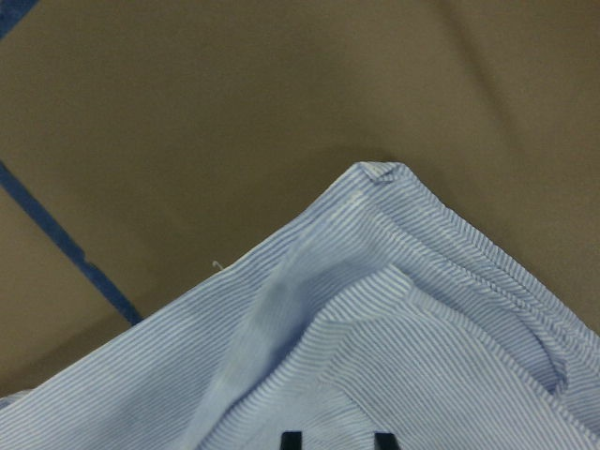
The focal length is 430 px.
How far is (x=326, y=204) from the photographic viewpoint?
0.190m

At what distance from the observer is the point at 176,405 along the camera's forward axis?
9.29 inches

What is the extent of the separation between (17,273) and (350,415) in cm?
19.3

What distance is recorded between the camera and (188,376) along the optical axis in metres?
0.229

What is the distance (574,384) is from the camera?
0.224 metres

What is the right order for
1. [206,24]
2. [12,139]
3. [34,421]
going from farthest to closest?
[34,421], [12,139], [206,24]

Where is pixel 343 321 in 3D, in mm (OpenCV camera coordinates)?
(21, 47, 210)

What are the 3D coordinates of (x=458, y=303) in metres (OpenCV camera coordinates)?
(0.075, 0.038, 0.207)

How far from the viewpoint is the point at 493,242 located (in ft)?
0.677

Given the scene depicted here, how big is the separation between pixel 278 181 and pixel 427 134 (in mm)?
70

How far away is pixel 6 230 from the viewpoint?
0.220 m

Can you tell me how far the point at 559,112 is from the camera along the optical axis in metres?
0.183

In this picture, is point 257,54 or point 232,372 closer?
point 257,54

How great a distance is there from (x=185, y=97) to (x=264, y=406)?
6.18 inches

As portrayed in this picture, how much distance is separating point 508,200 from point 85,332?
0.230 metres

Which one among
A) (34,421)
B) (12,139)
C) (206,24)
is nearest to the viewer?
(206,24)

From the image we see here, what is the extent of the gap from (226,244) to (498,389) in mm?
158

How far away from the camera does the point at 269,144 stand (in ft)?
0.641

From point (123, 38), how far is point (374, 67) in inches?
4.20

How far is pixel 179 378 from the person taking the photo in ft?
0.752

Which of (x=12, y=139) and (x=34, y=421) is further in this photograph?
(x=34, y=421)

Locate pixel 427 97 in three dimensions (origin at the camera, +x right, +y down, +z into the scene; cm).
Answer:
(5.4, -5.4, 18.3)
